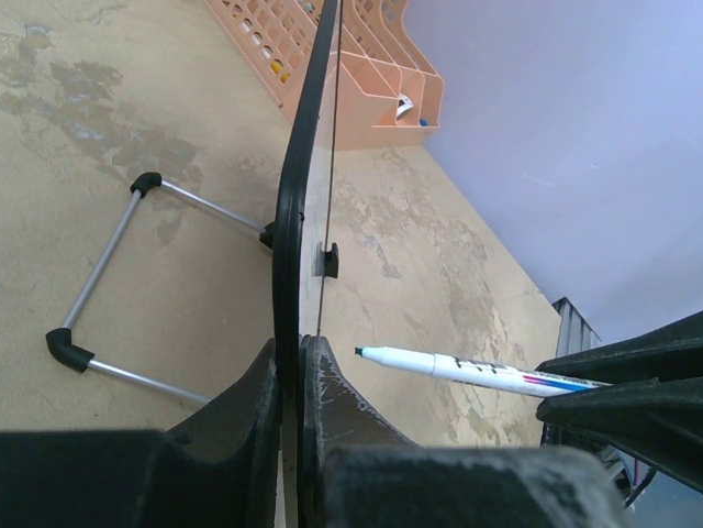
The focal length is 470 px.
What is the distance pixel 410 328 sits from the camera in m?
0.462

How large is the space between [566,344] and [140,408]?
65.6cm

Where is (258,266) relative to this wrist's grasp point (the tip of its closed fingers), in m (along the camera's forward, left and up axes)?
(0.216, 0.056, 0.024)

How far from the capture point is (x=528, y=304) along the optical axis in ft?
2.373

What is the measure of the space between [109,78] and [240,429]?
0.379 m

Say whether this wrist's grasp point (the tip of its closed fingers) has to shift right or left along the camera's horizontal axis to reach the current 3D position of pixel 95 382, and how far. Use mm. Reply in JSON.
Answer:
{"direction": "left", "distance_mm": 115}

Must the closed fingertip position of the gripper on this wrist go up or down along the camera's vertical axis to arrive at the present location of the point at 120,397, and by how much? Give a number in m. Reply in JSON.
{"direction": "down", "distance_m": 0.043}

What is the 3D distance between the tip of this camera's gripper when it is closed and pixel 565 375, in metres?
0.119

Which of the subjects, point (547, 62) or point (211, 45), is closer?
point (211, 45)

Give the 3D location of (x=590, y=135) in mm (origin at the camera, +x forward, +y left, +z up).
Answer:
(724, -356, 191)

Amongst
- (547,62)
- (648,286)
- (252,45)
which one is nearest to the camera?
(252,45)

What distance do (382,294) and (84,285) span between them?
27.4 centimetres

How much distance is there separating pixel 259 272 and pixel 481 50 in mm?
583

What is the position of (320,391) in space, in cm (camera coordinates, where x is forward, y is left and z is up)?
(9.7, 0.7, -2.6)

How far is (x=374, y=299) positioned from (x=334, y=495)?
1.367 ft

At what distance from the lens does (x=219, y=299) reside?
318mm

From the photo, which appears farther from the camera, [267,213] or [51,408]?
[267,213]

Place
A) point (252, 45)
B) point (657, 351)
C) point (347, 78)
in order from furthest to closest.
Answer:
point (252, 45), point (347, 78), point (657, 351)

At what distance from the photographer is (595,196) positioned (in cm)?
75.0

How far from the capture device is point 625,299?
2.575 feet

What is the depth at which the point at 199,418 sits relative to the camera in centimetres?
8.2

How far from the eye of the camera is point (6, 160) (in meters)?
0.265

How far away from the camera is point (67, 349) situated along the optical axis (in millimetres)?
227

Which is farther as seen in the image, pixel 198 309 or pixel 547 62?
pixel 547 62

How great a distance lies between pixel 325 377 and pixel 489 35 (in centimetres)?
76.6

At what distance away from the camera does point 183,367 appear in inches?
10.67

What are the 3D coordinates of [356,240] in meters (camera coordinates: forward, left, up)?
(0.485, -0.004, 0.024)
